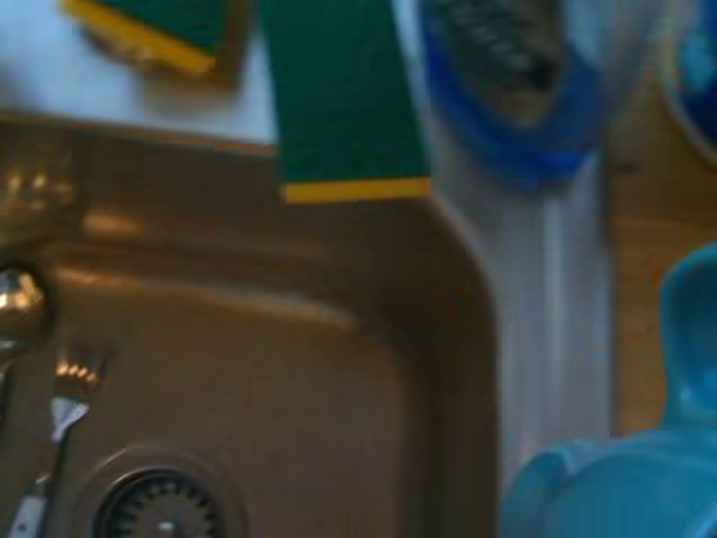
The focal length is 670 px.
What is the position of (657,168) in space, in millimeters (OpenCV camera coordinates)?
(126, -46, 296)

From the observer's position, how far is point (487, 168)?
0.966 feet

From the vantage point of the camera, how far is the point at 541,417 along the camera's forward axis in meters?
0.269

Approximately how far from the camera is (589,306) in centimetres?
28.2

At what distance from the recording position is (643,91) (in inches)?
11.91

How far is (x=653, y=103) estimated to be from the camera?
302mm

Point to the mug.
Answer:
(627, 472)

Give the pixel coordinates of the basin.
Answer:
(259,371)

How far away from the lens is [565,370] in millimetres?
276

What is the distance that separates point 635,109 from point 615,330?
0.329 ft

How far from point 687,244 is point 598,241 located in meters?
0.037

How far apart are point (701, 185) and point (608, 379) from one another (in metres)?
0.095

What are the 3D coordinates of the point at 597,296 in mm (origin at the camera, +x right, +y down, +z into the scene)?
(96, 10, 283)

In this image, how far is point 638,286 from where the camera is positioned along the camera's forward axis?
28.6 centimetres

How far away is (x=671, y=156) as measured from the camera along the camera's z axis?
0.974 feet
